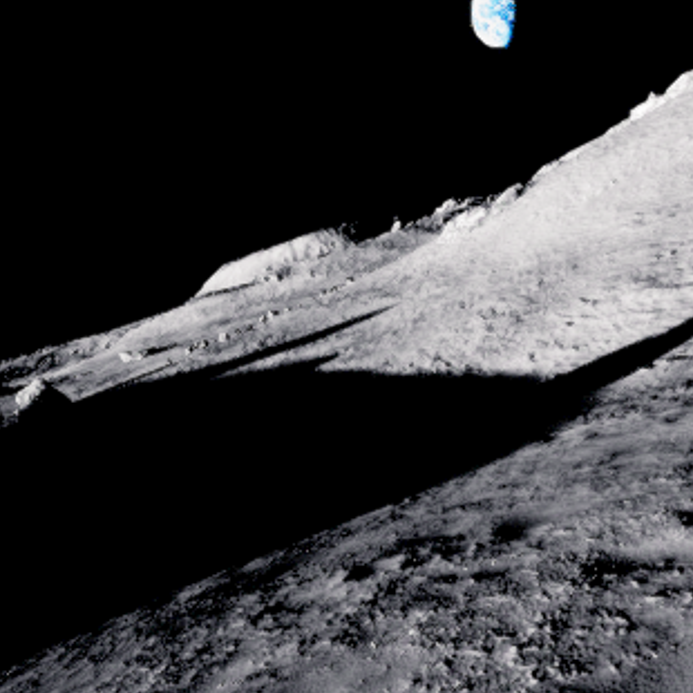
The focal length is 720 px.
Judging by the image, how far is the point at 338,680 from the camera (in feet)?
16.7

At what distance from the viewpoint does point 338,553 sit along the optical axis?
10368mm

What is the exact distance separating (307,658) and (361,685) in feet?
3.62

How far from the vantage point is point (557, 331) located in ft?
130

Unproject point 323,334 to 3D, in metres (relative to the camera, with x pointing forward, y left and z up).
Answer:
(76.36, 2.09, 0.76)

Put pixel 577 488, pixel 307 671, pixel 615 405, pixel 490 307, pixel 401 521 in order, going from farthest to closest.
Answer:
pixel 490 307 > pixel 615 405 > pixel 401 521 > pixel 577 488 > pixel 307 671

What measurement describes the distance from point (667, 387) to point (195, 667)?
1666 centimetres

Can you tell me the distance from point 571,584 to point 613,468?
187 inches

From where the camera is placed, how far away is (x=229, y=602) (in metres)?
9.39

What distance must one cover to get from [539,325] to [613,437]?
29516 millimetres

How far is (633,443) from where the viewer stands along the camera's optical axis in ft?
38.1

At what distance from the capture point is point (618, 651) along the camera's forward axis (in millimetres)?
3971

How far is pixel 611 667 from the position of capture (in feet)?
12.5

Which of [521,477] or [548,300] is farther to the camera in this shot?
[548,300]

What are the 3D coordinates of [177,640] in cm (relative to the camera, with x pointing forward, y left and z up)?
(814, 194, -343)

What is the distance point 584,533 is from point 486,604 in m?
1.56

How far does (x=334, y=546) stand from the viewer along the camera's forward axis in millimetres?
11263

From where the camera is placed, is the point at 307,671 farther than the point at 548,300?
No

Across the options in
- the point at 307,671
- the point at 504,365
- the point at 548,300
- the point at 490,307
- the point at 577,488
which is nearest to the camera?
the point at 307,671

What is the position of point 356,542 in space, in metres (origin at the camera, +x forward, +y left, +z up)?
(10.95, -0.17, -3.10)

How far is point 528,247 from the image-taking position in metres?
70.2

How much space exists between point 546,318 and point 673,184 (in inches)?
1062

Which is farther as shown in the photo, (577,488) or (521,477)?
(521,477)
